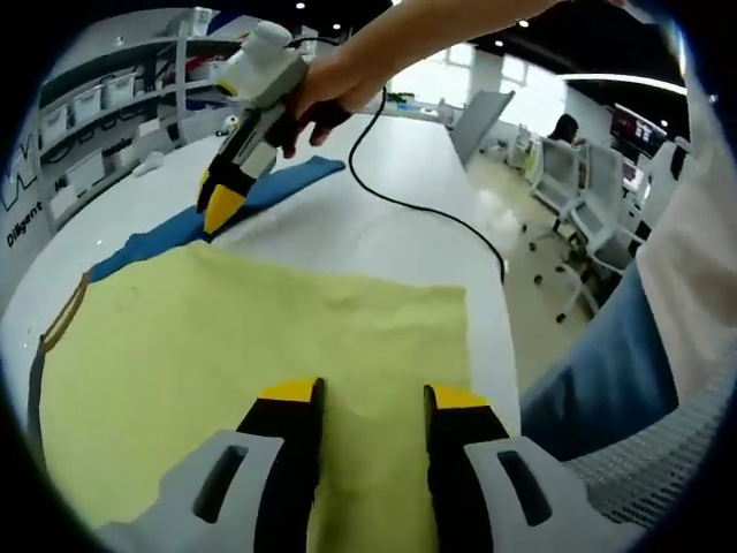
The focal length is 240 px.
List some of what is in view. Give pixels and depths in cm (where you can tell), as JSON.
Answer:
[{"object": "yellow garment", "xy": [230, 334], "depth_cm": 13.7}, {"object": "blue side panel", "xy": [265, 190], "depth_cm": 30.0}, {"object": "black cable", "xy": [426, 209]}, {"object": "white table", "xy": [380, 230], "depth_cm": 24.0}]

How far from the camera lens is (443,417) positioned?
3.16 inches

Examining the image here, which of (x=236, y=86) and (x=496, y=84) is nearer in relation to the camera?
(x=236, y=86)

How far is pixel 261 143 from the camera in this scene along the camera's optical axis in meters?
0.169

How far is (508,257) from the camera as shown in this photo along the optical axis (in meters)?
1.662

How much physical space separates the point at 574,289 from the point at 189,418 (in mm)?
2098

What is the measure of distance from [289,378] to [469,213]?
0.277 metres

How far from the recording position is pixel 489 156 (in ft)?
14.180

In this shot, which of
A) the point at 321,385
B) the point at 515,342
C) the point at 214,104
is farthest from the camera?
the point at 214,104

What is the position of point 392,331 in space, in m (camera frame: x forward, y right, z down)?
(0.152, 0.012, 0.035)

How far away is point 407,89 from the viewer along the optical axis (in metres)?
4.171

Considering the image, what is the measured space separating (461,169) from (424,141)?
30.6 centimetres

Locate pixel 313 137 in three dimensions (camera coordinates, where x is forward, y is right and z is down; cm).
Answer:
(23.8, -6.7, -15.5)

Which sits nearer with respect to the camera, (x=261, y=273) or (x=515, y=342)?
(x=261, y=273)

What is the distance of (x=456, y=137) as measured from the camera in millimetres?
835

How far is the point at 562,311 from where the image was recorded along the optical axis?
1249 mm

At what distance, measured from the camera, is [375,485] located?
82 mm

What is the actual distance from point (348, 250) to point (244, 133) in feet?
0.520
